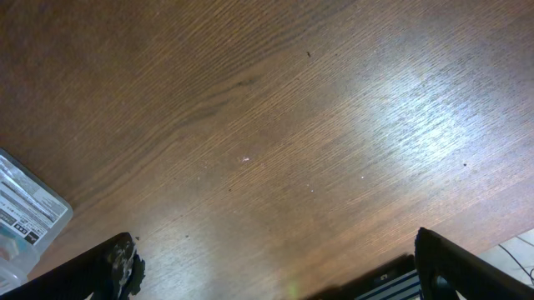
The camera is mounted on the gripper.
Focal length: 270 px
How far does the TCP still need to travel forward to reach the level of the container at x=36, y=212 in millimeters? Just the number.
143
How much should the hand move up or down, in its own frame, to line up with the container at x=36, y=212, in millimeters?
96 down
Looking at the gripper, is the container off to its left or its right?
left
